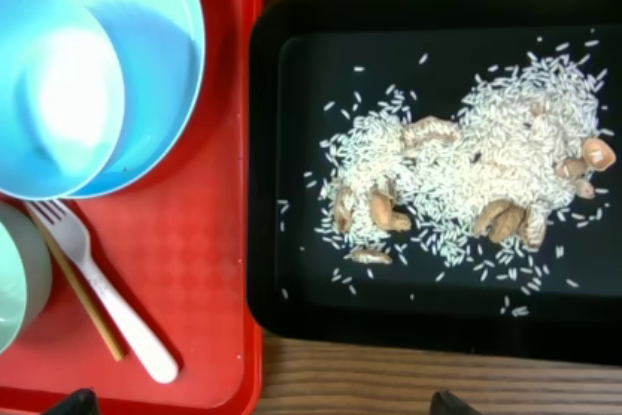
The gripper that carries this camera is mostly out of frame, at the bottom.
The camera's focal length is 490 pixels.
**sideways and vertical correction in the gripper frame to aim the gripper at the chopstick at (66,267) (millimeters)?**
Left by 139 mm, then down by 90 mm.

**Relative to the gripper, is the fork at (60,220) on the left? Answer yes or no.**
Yes.

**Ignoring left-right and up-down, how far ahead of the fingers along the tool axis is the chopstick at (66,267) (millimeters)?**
Approximately 226 mm.

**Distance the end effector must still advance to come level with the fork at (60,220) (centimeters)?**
Approximately 23.6 cm.

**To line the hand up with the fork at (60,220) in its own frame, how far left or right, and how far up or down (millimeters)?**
Left by 141 mm, then down by 58 mm.

